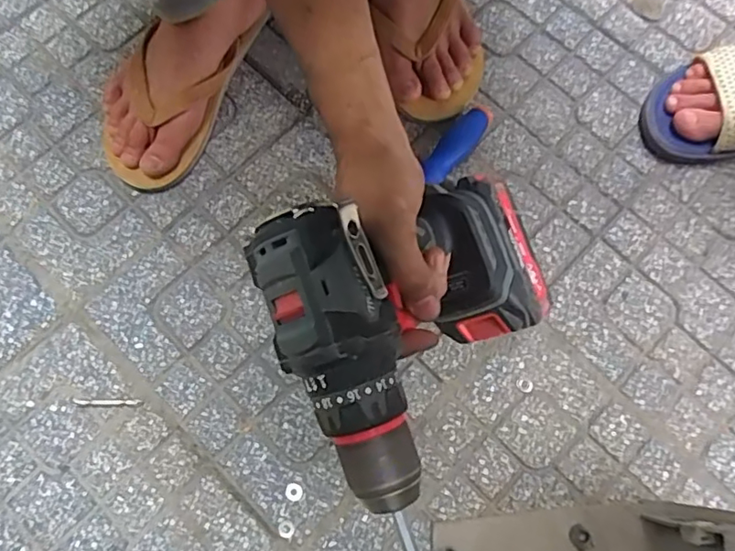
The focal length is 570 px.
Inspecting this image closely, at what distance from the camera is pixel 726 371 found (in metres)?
0.555

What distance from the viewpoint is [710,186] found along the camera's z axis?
0.604 m

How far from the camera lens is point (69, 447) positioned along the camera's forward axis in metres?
0.490

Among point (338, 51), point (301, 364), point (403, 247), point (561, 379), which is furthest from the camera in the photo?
point (561, 379)

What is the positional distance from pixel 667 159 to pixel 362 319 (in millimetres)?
470

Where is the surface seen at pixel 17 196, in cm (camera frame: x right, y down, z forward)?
(-34.9, -7.9, 54.7)

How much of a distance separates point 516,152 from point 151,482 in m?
0.472

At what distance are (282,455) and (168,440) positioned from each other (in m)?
0.102

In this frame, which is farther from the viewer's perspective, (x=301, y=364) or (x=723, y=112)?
(x=723, y=112)

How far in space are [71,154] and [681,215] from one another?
0.615 metres

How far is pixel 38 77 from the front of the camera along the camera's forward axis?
0.579m

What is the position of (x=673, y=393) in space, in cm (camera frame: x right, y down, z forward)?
(27.7, 10.7, 54.6)

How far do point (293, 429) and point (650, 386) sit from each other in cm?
32.8

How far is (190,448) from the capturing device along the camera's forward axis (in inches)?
19.63

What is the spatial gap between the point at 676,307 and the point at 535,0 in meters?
0.360

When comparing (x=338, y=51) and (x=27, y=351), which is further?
(x=27, y=351)

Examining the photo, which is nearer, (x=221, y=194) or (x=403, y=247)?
(x=403, y=247)

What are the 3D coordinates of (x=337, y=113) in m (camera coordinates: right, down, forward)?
(-0.019, -0.100, 0.355)

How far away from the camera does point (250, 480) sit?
0.495 metres

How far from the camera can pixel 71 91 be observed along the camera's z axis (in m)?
0.576

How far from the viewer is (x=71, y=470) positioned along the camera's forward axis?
0.486 m

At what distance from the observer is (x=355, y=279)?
0.284m

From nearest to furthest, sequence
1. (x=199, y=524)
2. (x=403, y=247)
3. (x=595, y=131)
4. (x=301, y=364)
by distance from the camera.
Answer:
(x=301, y=364), (x=403, y=247), (x=199, y=524), (x=595, y=131)
